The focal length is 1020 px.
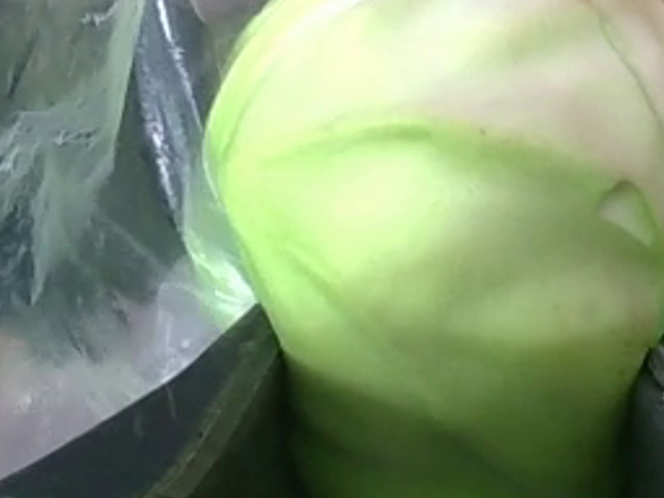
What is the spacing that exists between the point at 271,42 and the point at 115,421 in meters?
0.048

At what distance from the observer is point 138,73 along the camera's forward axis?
208 millimetres

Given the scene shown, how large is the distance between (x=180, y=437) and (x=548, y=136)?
1.86 inches

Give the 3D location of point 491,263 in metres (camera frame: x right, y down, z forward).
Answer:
(0.017, 0.001, 0.105)

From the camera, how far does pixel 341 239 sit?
4.30 inches

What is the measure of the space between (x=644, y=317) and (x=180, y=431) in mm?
51

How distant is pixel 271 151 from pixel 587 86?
1.42 inches

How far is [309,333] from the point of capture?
0.115 meters

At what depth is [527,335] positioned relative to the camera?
107 millimetres

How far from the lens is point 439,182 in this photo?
0.344ft

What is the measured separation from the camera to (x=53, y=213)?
0.202 meters

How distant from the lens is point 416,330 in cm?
10.8

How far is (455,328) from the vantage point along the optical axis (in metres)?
0.107

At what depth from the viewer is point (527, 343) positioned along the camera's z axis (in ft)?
0.351

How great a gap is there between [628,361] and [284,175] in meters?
0.044

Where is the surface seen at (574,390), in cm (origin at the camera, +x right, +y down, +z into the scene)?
(2.7, 1.5, 11.0)

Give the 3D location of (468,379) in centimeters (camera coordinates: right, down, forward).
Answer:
(1.5, 1.4, 10.9)
